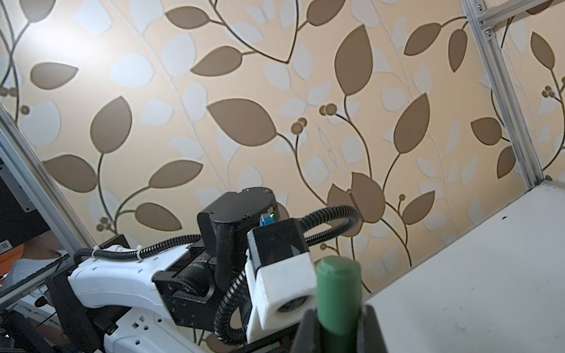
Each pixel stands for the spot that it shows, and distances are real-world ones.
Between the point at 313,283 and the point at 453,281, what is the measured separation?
552mm

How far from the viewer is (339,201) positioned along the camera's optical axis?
0.719m

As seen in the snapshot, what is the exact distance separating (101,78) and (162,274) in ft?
1.643

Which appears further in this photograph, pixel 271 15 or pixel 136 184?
pixel 136 184

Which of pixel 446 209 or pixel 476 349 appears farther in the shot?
pixel 446 209

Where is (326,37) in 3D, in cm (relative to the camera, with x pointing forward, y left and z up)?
(65.7, -10.4, 30.3)

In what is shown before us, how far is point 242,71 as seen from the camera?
66.8 centimetres

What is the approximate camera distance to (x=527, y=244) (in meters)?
0.525

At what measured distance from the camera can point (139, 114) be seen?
2.237 feet

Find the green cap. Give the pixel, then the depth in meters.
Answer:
[338,288], 0.082 meters

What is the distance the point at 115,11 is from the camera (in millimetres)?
645

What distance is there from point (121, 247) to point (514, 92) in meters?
0.880

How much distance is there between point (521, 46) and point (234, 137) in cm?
68.6

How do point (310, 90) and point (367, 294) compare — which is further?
point (367, 294)

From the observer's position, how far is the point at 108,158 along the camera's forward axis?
69.7cm

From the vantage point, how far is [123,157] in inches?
27.44

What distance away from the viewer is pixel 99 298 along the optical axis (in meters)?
0.420

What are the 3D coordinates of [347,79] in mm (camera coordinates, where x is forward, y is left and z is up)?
(672, -157, 216)
